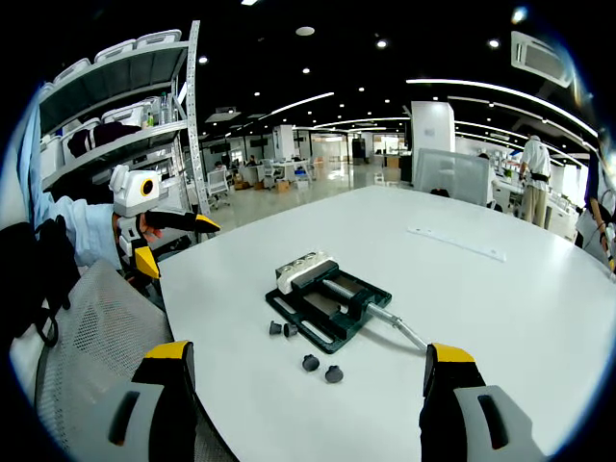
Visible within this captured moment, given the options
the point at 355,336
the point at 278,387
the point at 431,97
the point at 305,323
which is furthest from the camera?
the point at 431,97

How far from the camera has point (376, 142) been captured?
5.090 metres

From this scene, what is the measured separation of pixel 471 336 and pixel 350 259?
0.271 metres

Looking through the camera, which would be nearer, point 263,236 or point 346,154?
point 263,236

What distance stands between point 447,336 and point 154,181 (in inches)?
17.83

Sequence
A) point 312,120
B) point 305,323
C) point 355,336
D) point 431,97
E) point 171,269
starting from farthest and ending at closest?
point 312,120 > point 431,97 > point 171,269 > point 305,323 > point 355,336

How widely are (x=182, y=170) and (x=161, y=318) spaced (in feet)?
4.270

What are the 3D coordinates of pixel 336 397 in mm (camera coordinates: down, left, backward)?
(152, -26, -160)

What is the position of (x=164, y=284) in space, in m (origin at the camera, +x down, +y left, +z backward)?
(0.087, 0.328, -0.364)

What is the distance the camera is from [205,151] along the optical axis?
4.833 meters

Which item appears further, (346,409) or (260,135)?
(260,135)

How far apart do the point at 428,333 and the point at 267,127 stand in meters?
6.229

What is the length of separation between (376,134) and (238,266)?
600.3cm

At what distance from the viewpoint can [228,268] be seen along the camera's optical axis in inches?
16.28

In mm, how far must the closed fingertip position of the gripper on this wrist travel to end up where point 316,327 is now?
132

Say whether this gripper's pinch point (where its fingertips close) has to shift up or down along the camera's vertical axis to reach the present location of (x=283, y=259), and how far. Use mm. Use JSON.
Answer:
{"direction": "up", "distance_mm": 32}

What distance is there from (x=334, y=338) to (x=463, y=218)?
2.191ft

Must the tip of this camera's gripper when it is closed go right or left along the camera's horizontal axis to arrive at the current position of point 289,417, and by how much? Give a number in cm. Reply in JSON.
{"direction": "left", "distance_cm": 2.5}

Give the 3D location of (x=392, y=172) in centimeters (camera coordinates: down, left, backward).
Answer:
(-194.6, -217.7, -487.5)

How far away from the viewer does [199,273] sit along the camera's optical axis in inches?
15.70

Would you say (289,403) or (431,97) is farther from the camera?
(431,97)

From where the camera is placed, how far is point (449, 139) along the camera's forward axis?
3.389 meters

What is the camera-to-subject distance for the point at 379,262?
385 millimetres

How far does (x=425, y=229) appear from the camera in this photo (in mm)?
511

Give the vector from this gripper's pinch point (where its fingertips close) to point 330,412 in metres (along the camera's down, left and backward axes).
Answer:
(0.098, -0.015, -0.020)

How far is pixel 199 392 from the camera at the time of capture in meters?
0.160

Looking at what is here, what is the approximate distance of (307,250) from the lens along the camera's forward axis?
17.88 inches
